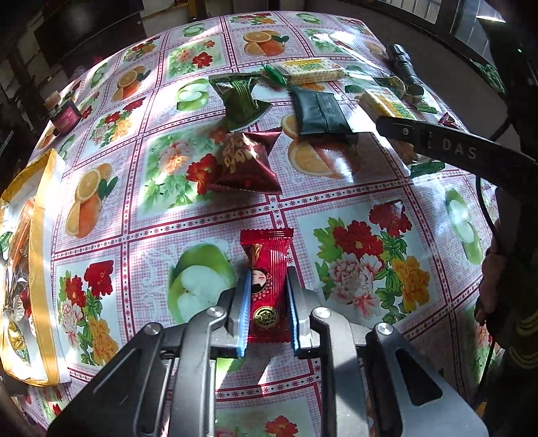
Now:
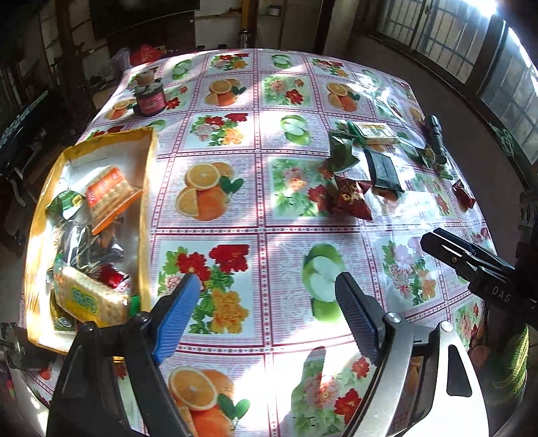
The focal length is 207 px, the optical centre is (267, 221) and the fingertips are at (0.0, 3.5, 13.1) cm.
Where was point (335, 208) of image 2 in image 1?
[214, 183]
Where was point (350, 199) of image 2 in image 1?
[231, 164]
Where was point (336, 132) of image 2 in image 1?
[226, 77]
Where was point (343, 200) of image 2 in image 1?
[226, 168]
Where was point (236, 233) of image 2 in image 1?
[103, 247]
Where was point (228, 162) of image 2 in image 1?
[110, 161]
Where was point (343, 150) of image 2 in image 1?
[236, 96]
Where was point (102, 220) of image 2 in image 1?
[14, 256]
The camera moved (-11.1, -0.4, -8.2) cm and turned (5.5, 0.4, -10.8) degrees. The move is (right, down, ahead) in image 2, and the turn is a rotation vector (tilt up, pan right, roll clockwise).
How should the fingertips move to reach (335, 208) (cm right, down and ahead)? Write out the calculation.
In image 1: (214, 183)
Lens distortion: small
Without the rotation = (214, 183) rotated by (-5.5, -0.4, 10.8) degrees = (219, 194)
Parallax in x = 219 - 335 = -116 px
Pixels from centre = 219 - 267 = -48 px
Depth = (focal length × move right - pixels from centre × move ahead) / parallax = (207 × (-11.1) - (-48) × (-8.2)) / (-116) = (-2297.7 - 393.6) / (-116) = -2691.3 / (-116) = 23.2 cm
Right of the camera ≈ 8.0 cm
Down from the camera ≈ -1.6 cm
Offset = (right, down, depth) - fingertips = (8.0, -1.6, 23.2) - (0.0, 3.5, 13.1) = (8.0, -5.1, 10.1) cm
Between the fingers? no
